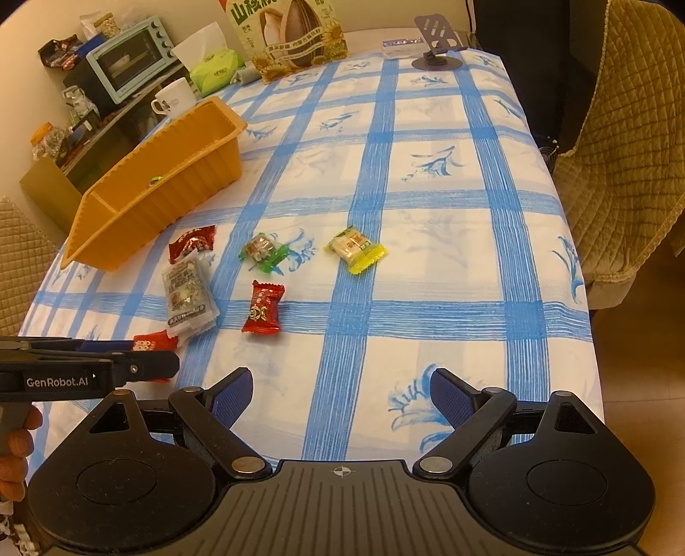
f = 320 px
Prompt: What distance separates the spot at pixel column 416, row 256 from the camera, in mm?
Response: 228 millimeters

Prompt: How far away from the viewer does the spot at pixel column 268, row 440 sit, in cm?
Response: 18.4 centimeters

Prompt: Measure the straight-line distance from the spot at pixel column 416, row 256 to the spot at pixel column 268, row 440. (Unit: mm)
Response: 163 millimeters

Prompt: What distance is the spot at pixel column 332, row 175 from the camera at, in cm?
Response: 30.3 centimeters

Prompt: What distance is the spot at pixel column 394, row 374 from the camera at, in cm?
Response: 18.8 centimeters

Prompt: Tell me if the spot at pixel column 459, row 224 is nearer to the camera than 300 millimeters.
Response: yep

